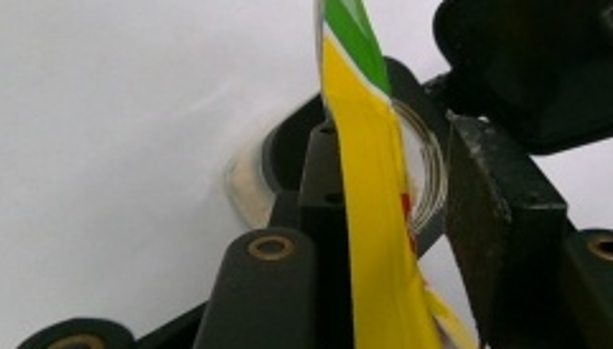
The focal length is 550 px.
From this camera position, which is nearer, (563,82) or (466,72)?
(563,82)

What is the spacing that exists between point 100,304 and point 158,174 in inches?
2.42

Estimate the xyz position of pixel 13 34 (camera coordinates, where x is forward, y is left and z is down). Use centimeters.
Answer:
(24.8, 12.7, -6.1)

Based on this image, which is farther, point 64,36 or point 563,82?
point 64,36

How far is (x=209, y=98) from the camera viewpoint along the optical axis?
0.901 feet

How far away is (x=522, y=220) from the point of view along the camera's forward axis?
0.246 feet

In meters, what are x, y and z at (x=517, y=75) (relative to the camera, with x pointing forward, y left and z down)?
(0.199, -0.079, -0.037)

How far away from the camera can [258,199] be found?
236 millimetres

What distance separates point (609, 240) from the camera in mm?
72

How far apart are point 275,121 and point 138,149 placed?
0.223 feet

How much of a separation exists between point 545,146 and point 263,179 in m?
0.11

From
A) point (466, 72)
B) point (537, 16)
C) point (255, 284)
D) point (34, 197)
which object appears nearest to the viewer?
point (255, 284)

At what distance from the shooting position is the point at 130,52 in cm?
26.4

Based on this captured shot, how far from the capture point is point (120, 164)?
0.844 feet

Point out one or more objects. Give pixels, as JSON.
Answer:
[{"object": "packet", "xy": [370, 233]}]

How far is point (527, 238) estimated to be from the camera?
0.08m

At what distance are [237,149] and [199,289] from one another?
69mm

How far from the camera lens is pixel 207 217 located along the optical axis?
0.879 ft
